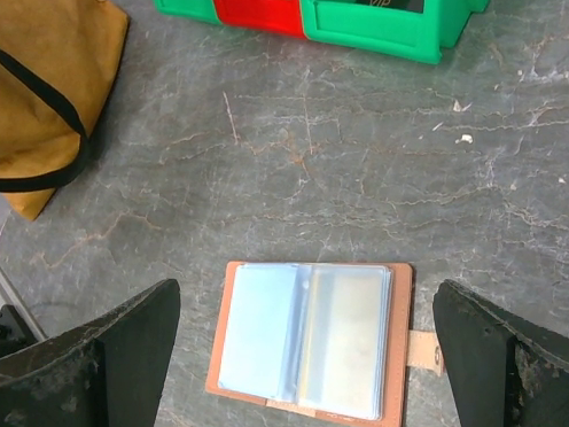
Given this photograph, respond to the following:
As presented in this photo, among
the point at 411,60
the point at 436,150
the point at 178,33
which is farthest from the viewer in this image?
the point at 178,33

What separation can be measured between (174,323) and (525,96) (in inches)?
9.77

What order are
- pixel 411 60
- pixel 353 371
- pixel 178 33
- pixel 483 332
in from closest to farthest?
pixel 483 332 → pixel 353 371 → pixel 411 60 → pixel 178 33

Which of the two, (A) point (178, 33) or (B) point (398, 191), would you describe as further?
(A) point (178, 33)

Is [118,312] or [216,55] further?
[216,55]

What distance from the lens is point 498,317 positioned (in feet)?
0.337

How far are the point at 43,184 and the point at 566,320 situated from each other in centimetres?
55.3

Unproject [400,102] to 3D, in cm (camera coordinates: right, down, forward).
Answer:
(8.5, -8.0, 32.7)

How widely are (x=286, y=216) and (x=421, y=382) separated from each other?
6.40 inches

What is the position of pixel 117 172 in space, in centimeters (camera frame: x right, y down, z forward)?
(-19.2, -4.7, 53.4)

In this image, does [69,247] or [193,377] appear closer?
[193,377]

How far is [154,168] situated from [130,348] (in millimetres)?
403

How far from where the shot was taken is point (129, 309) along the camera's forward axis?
11.6 cm

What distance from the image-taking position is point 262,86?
1.389 ft

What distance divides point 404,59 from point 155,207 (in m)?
0.281

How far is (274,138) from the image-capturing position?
0.394 m

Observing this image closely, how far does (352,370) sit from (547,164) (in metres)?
0.170

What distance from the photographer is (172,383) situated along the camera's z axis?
383 millimetres

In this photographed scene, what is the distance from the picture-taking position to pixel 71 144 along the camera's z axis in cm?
56.3

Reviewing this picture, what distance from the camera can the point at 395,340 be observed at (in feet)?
0.892

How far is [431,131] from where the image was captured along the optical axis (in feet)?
0.999

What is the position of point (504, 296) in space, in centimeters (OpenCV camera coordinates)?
(12.5, 4.7, 24.6)

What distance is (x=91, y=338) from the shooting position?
96 mm
